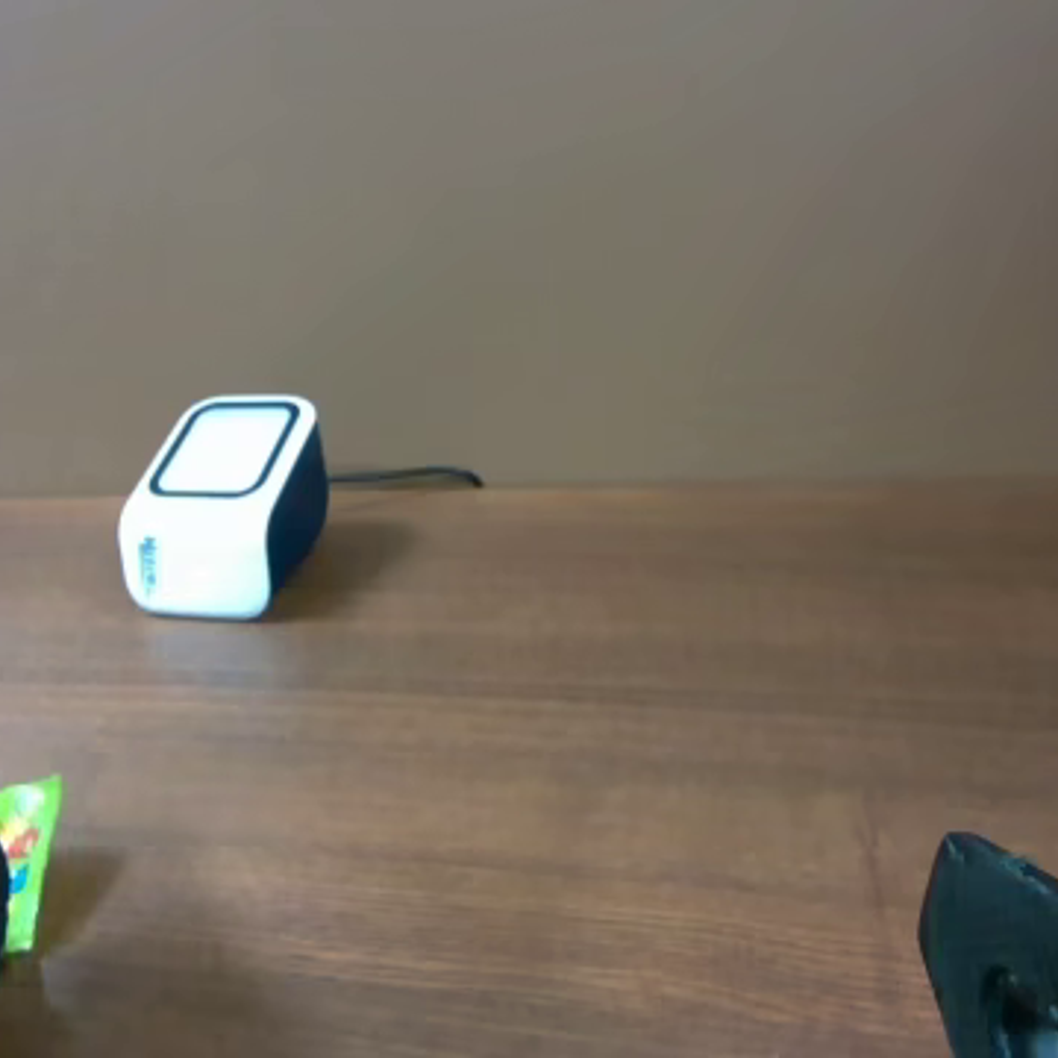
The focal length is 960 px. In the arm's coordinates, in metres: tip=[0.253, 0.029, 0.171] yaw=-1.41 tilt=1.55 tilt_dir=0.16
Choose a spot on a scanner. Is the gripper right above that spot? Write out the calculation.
Scanner: pixel (227, 509)
Spot straight below the gripper: below the picture
Error right in the picture ≈ -0.140 m
Error up in the picture ≈ 0.387 m
Picture right, in the arm's axes = (cos(yaw), sin(yaw)) = (cos(-1.41), sin(-1.41)) = (0.160, -0.987)
Picture up, in the arm's axes = (-sin(yaw), cos(yaw)) = (0.987, 0.160)
Move = error right × picture right + error up × picture up = -0.140 × (0.160, -0.987) + 0.387 × (0.987, 0.160) = (0.360, 0.200) m
Target = tip + move = (0.253, 0.029) + (0.360, 0.200) = (0.613, 0.229) m
Distance to move = √(0.360² + 0.200²) = 0.412 m
Lined up (within 0.02 m)? 0.412 ≥ 0.02, so no
